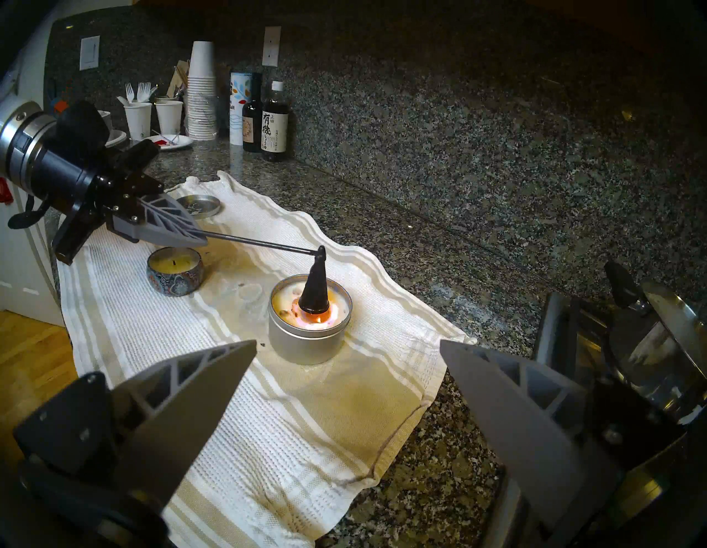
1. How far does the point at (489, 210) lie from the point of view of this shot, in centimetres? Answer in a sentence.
The depth of the point at (489, 210) is 51.1 centimetres.
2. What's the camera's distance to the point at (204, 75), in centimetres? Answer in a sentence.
The point at (204, 75) is at a depth of 69.1 centimetres.
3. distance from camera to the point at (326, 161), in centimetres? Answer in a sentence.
The depth of the point at (326, 161) is 71.2 centimetres.
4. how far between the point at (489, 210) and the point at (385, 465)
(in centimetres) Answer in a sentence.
Taking depth into account, the point at (489, 210) and the point at (385, 465) are 48.7 centimetres apart.
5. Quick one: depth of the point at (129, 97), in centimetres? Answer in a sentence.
Measured from the camera, the point at (129, 97) is 70.9 centimetres away.
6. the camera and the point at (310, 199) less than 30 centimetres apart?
No.
